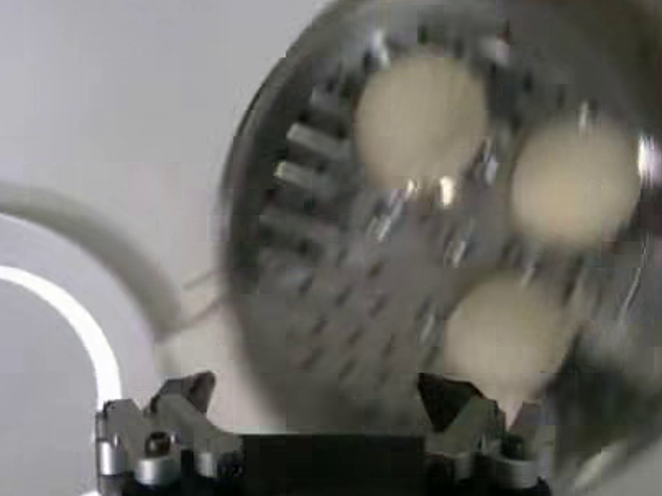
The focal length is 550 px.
Q: Point x=291, y=27 is how far from the camera?
A: approximately 0.445 m
Q: Give me the direct distance from point x=239, y=211 to point x=639, y=142.
A: approximately 0.241 m
Q: How far is point x=96, y=104 from me, looking through this camera?
A: approximately 0.419 m
Q: need distance point x=128, y=255 to point x=96, y=104
A: approximately 0.123 m
Q: What distance is there between point x=262, y=322 and point x=291, y=27?
A: approximately 0.258 m
Q: Is it point x=94, y=398 or point x=239, y=211 that's closer to the camera?
A: point x=239, y=211
Q: Of point x=128, y=255 and point x=262, y=322, which has the smaller depth?
A: point x=262, y=322
Q: Tell me how far into the scene point x=639, y=142 sits, measured from the camera.
A: approximately 0.337 m
